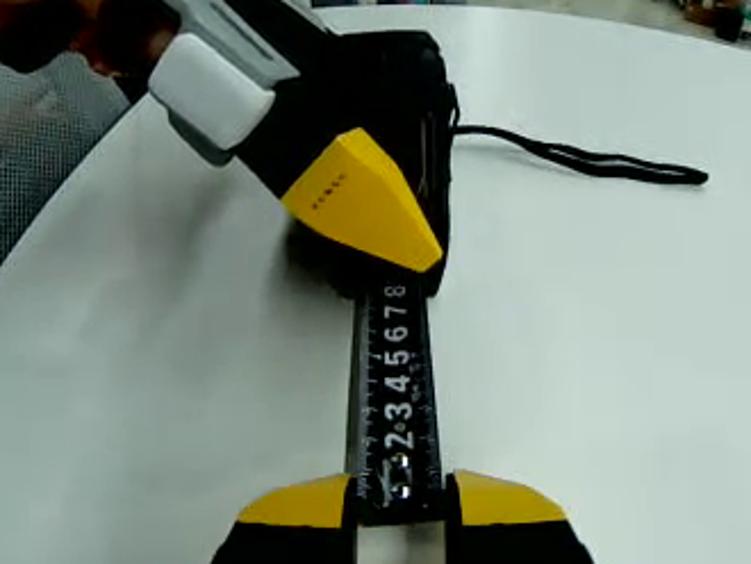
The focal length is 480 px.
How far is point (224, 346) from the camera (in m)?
0.163
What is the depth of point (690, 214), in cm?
22.3
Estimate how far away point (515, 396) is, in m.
0.150
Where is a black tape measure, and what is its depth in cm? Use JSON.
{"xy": [394, 465], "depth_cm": 11.7}
